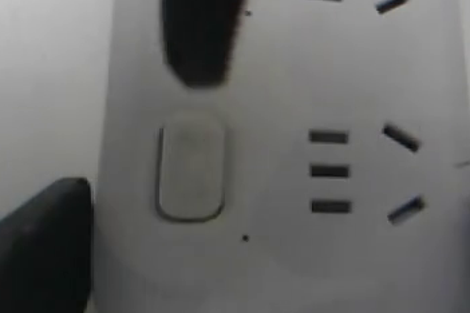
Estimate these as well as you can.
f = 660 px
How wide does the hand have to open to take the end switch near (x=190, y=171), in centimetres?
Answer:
The true width of the end switch near (x=190, y=171) is 1.2 cm.
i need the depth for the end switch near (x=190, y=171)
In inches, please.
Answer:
The end switch near (x=190, y=171) sits 4.6 in from the camera.
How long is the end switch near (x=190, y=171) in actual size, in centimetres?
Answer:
Measured end to end, the end switch near (x=190, y=171) is approximately 1.9 cm.
